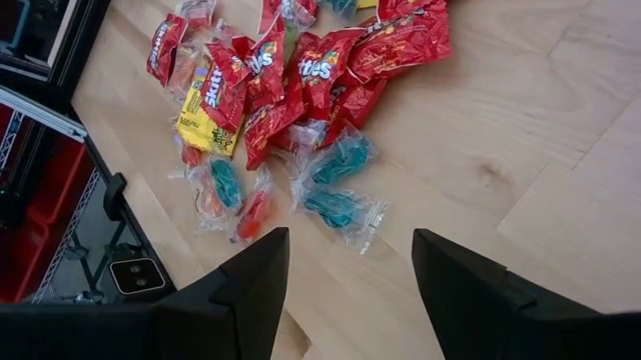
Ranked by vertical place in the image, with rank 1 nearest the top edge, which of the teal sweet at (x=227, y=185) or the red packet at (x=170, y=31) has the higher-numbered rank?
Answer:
The teal sweet
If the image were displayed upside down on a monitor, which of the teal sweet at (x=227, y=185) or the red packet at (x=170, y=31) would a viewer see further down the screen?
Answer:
The red packet
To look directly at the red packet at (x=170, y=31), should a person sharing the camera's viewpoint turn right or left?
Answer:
Left
